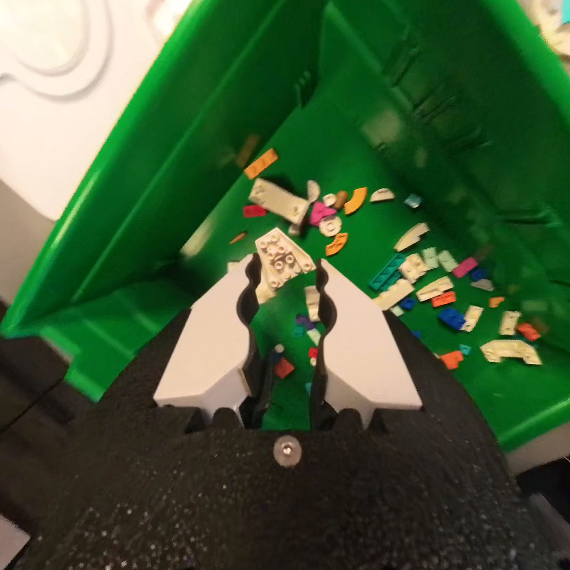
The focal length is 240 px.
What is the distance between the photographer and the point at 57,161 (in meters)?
0.182

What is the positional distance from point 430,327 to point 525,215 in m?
0.113

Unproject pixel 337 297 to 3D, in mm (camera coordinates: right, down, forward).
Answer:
(22, 5, 101)

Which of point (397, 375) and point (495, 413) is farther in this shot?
point (495, 413)

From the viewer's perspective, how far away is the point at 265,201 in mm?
169

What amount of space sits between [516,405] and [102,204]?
0.945ft

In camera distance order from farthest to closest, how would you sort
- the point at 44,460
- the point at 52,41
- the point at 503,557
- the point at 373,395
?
the point at 44,460, the point at 52,41, the point at 373,395, the point at 503,557

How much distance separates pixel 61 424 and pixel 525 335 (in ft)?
6.324

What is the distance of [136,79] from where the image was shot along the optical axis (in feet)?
0.535

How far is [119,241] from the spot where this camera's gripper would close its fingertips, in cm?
9.1

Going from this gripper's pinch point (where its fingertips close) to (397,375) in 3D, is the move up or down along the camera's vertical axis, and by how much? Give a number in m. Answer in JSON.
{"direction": "down", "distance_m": 0.042}

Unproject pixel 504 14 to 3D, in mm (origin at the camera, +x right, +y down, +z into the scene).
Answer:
(62, -76, 67)

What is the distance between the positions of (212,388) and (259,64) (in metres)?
0.134

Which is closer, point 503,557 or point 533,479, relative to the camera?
point 503,557

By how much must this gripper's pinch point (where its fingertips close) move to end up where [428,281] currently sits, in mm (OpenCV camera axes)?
(114, 12, 38)

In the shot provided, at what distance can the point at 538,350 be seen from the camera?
0.623ft

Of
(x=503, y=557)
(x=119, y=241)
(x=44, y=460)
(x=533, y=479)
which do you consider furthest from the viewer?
(x=44, y=460)

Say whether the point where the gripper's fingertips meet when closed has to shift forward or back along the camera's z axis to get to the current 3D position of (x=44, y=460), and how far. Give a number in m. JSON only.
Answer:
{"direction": "forward", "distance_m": 1.231}

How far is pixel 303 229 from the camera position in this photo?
185mm

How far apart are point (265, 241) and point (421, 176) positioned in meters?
0.106

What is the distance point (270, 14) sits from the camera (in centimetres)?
9.1

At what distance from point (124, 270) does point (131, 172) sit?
75 millimetres

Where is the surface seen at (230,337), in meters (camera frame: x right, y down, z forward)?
(-0.018, 0.018, 0.081)

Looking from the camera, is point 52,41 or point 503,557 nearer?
point 503,557

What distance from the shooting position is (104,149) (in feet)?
0.280

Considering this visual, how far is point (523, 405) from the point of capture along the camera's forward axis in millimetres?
175

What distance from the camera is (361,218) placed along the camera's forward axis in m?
0.180
